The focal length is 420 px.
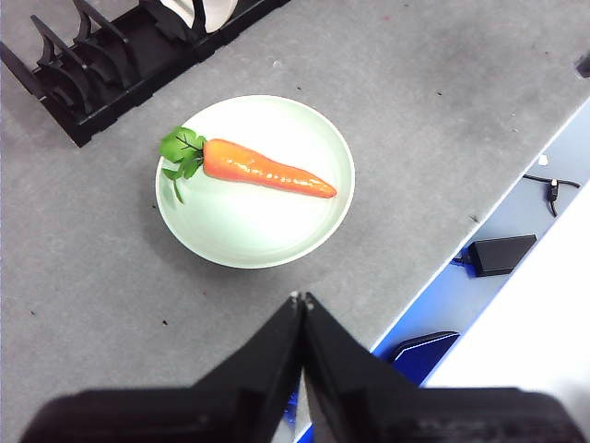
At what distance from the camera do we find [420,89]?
0.506 m

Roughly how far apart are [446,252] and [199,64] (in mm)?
371

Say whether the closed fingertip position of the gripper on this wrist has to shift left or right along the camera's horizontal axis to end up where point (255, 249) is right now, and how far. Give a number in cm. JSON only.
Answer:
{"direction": "left", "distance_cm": 4.5}

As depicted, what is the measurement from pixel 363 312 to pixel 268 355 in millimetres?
317

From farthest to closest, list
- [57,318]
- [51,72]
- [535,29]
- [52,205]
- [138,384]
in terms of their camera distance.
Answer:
[535,29] → [51,72] → [52,205] → [57,318] → [138,384]

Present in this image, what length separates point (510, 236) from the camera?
1233mm

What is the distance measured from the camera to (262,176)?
1.418 ft

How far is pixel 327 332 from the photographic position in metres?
0.102

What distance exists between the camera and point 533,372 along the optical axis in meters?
0.342

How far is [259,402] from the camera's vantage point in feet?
0.227

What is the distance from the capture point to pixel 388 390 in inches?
2.24

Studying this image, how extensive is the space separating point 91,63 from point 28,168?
146 mm

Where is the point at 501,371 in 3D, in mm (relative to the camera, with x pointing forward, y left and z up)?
(339, -161, -120)

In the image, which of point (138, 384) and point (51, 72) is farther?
point (51, 72)

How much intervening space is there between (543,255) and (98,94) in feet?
1.599

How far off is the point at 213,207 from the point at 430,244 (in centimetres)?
22.5

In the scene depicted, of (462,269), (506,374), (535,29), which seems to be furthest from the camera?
(462,269)

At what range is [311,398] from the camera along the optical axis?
0.107 metres

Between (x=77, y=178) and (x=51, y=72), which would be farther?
(x=51, y=72)

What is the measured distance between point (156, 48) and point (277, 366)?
532 mm

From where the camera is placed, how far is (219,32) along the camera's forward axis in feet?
1.702

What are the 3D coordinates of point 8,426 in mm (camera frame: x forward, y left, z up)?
(356, 251, -175)

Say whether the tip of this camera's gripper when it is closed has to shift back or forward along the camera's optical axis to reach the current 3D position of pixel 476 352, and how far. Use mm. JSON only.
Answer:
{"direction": "forward", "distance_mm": 212}

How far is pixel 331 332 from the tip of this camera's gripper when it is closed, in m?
0.032

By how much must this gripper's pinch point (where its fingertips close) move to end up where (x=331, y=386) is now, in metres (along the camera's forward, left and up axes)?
(-0.053, -0.006, -0.004)

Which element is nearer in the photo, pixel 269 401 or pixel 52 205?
pixel 269 401

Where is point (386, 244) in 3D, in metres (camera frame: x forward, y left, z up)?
(0.424, -0.086, -0.022)
